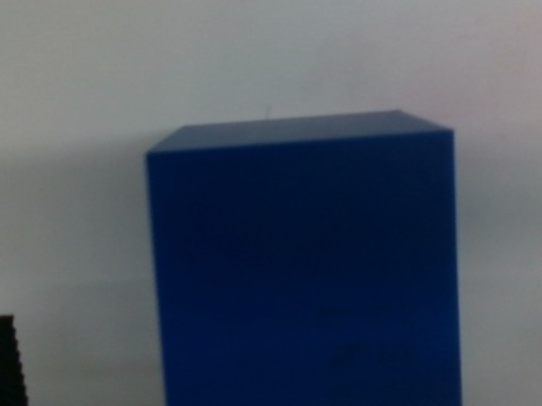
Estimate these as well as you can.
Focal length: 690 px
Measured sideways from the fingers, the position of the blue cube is 0.003 m left.
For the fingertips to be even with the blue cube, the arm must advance 0.009 m.
